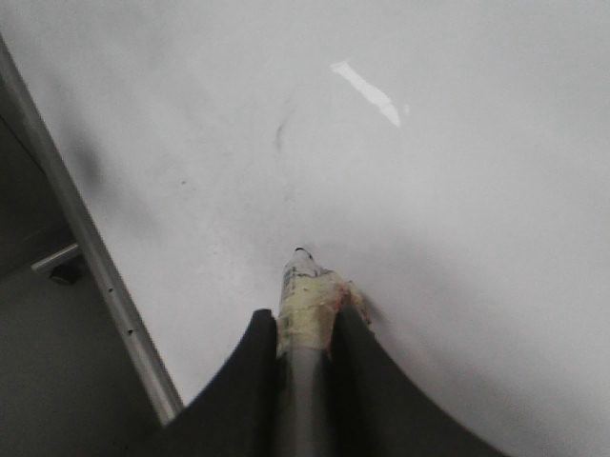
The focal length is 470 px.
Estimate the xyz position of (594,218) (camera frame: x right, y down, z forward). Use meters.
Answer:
(0.091, 0.000, 0.148)

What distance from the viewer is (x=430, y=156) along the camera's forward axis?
0.594ft

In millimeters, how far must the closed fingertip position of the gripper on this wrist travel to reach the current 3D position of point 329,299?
48

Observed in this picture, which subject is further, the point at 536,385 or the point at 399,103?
the point at 399,103

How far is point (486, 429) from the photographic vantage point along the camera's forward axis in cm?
16.4

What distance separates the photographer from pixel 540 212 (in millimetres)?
157

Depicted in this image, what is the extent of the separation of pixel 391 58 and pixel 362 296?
0.325 feet

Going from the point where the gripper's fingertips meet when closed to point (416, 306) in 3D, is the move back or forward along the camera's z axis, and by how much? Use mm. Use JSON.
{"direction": "forward", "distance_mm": 65}

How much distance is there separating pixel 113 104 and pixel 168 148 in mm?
71

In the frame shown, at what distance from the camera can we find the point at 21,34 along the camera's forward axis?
0.411 m

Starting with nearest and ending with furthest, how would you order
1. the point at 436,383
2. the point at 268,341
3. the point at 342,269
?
the point at 268,341
the point at 436,383
the point at 342,269

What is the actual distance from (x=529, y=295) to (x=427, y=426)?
108 millimetres

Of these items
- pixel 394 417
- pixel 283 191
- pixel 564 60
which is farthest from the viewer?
pixel 283 191

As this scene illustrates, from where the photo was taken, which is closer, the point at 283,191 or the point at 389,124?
the point at 389,124

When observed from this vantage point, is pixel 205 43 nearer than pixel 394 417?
No

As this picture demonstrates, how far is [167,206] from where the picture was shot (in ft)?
0.913

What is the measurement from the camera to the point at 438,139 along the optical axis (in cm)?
17.9

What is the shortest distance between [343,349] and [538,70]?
0.407 feet

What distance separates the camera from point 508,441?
0.525 ft

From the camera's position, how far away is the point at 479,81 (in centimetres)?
17.1

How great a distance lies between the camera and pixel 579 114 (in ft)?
0.497

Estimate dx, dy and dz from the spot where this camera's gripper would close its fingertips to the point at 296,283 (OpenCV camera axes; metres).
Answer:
(-0.005, -0.007, 0.064)

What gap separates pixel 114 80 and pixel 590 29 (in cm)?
27.8

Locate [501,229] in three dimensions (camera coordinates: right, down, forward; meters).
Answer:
(0.069, 0.004, 0.164)

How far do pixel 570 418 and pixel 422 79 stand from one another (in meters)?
0.128

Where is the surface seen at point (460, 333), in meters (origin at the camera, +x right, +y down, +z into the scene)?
(0.058, 0.042, 0.171)

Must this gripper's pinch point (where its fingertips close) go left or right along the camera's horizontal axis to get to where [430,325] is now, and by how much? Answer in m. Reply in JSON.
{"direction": "right", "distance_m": 0.045}
